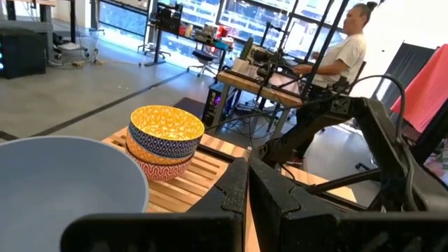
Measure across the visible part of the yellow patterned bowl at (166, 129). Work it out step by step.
Real size ≈ 11.7 cm
Edges: (130, 120), (200, 141)
Size in pixels = √((200 - 130)² + (141 - 120)²) = 73 px
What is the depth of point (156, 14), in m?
4.387
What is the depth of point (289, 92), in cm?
203.0
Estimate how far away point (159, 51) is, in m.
4.829
